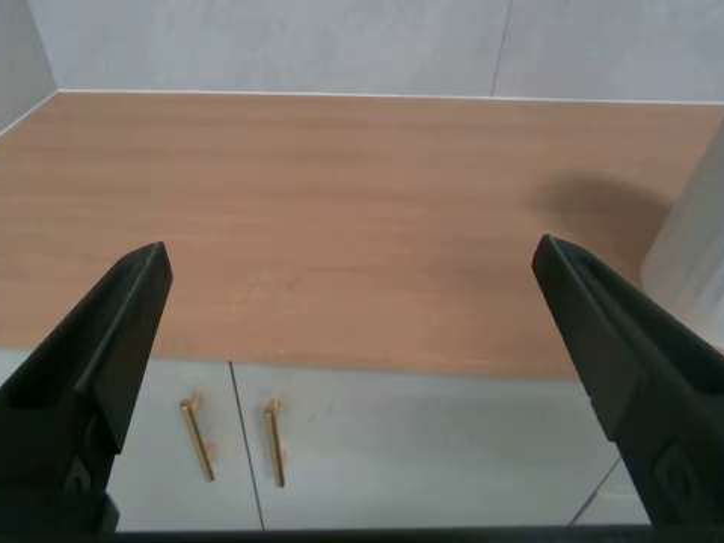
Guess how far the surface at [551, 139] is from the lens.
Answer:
Roughly 763 millimeters
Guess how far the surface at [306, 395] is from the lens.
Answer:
Roughly 454 millimeters
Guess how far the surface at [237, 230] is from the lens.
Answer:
Roughly 543 millimeters
